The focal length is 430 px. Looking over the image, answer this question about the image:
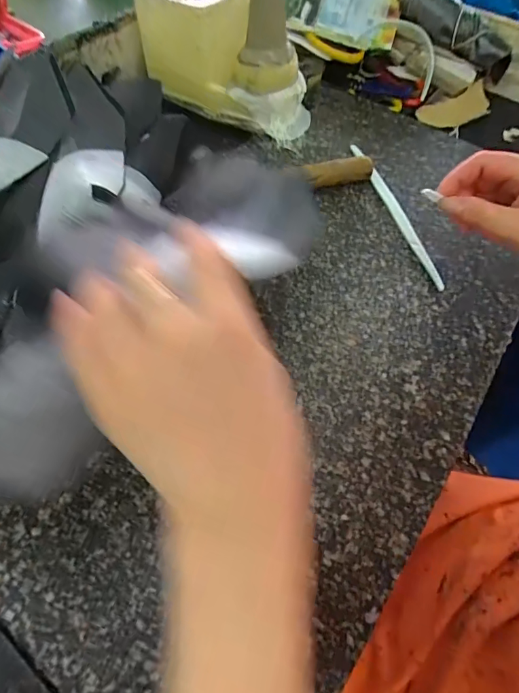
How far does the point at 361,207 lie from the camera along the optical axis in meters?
0.455

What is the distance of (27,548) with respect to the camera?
0.280m

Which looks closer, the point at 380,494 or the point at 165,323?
the point at 165,323

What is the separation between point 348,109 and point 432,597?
1.756 ft

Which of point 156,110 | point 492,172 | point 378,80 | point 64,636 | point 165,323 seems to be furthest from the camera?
point 378,80

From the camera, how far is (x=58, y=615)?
10.45 inches

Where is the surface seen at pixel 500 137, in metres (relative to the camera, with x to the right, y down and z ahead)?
(0.309, -0.270, 0.549)

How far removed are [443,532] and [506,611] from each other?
0.083m

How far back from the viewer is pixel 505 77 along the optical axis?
56.5 cm

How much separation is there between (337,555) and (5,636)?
0.682 ft

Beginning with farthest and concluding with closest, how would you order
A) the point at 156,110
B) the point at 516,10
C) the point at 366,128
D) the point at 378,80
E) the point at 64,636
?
the point at 516,10 → the point at 378,80 → the point at 366,128 → the point at 156,110 → the point at 64,636

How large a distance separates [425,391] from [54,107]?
0.408 meters

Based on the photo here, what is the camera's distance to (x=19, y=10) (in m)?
2.045

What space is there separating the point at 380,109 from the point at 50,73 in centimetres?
38.8

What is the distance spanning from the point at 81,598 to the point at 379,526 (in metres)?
0.198

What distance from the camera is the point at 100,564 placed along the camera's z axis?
0.281 meters

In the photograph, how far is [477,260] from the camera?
430 mm

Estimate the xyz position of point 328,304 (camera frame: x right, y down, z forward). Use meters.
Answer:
(0.063, -0.040, 0.394)

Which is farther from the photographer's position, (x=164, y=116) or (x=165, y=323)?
(x=164, y=116)

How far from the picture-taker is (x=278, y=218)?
0.334 meters

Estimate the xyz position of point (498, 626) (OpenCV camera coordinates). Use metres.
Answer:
(0.171, 0.199, 0.332)

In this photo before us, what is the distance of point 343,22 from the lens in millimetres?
544

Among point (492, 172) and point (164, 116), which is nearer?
point (492, 172)
